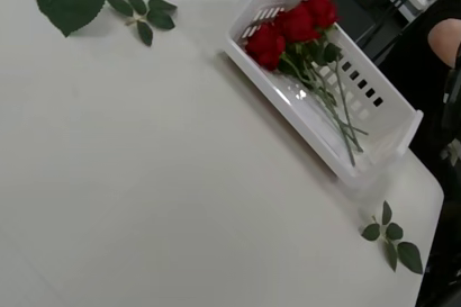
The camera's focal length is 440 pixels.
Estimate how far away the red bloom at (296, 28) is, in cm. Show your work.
Actual size ≈ 5.9 cm
Endpoints: (289, 10), (302, 41)
Apparent size = sqrt((302 - 289)^2 + (41 - 10)^2) = 34 px
Depth = focal length * actual size / apparent size = 440 * 5.9 / 34 = 76.4 cm
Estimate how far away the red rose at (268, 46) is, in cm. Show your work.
Actual size ≈ 6.0 cm
Endpoints: (254, 33), (279, 56)
Apparent size = sqrt((279 - 254)^2 + (56 - 33)^2) = 34 px
Depth = focal length * actual size / apparent size = 440 * 6.0 / 34 = 77.6 cm
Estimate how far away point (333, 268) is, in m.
0.624
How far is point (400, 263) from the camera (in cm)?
74.5
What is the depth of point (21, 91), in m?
0.462
